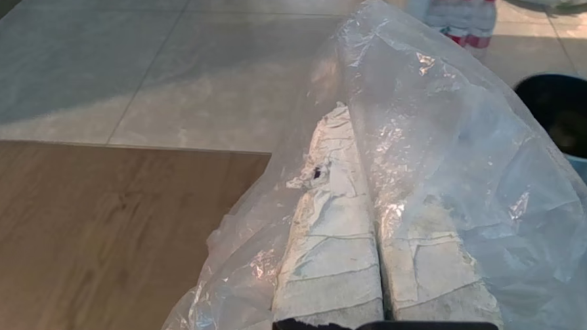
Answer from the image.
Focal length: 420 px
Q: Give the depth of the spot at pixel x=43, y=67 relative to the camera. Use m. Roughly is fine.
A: 1.27
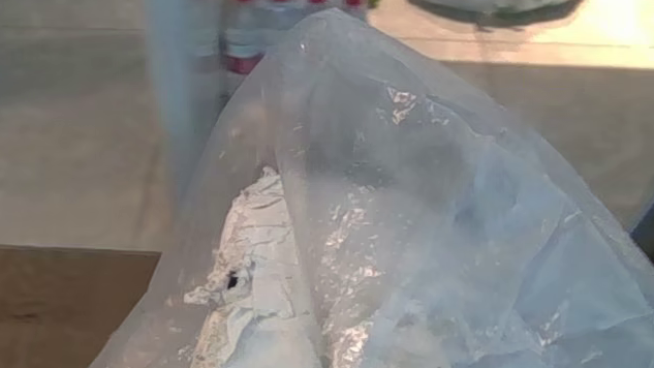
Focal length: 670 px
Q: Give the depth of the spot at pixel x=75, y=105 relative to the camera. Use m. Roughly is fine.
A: 1.20
